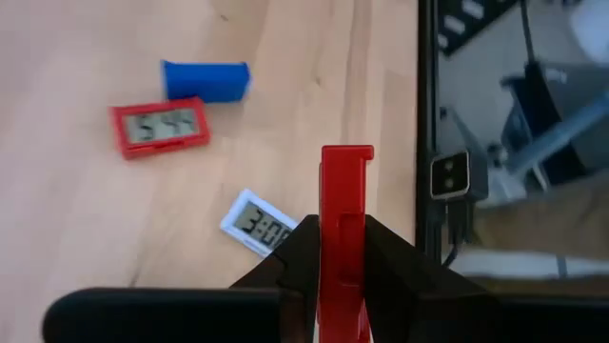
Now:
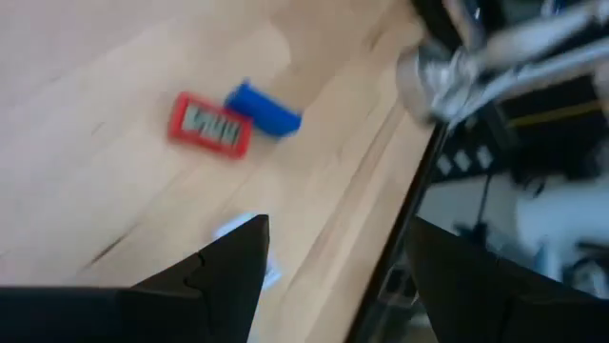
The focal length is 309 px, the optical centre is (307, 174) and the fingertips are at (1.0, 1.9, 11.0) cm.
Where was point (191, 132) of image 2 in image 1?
[141, 142]
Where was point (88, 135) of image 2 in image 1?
[48, 196]
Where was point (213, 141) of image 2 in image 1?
[171, 138]
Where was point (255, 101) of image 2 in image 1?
[188, 76]
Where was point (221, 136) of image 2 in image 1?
[177, 129]
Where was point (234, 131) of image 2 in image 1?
[187, 117]
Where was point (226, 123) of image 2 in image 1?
[175, 114]
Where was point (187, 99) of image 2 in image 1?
[119, 114]
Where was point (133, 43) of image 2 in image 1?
[37, 86]
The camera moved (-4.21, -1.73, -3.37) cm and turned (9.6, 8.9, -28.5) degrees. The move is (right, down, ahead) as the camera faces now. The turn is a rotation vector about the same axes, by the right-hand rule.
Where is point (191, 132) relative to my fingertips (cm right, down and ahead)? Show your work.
In image 1: (141, 142)
Lens distortion: small
Without the rotation = (141, 142) rotated by (-9.6, -8.9, 28.5) degrees = (107, 99)
Shift in x = 107 - 191 = -84 px
Pixels from centre = 107 - 307 = -200 px
Depth = (focal length × move right - pixels from centre × move ahead) / shift = (309 × (-4.21) - (-200) × (-3.37)) / (-84) = (-1300.89 - 674) / (-84) = -1974.89 / (-84) = 23.5 cm
Right of the camera = (x - centre x) × depth / focal length = (191 - 307) × 23.5 / 309 = -8.8 cm
Down from the camera = (y - centre y) × depth / focal length = (132 - 174) × 23.5 / 309 = -3.2 cm
Offset = (right, down, depth) - fingertips = (-8.8, -3.2, 23.5) - (1.0, 1.9, 11.0) = (-9.8, -5.1, 12.5) cm
Between the fingers? no
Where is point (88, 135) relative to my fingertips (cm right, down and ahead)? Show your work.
In image 1: (48, 196)
Lens distortion: small
Without the rotation = (48, 196) rotated by (-9.6, -8.9, 28.5) degrees = (-30, 95)
Shift in x = -30 - 88 = -118 px
Pixels from centre = -30 - 307 = -337 px
Depth = (focal length × move right - pixels from centre × move ahead) / shift = (309 × (-4.21) - (-337) × (-3.37)) / (-118) = (-1300.89 - 1135.69) / (-118) = -2436.58 / (-118) = 20.6 cm
Right of the camera = (x - centre x) × depth / focal length = (88 - 307) × 20.6 / 309 = -14.6 cm
Down from the camera = (y - centre y) × depth / focal length = (135 - 174) × 20.6 / 309 = -2.6 cm
Offset = (right, down, depth) - fingertips = (-14.6, -2.6, 20.6) - (1.0, 1.9, 11.0) = (-15.6, -4.5, 9.6) cm
Between the fingers? no
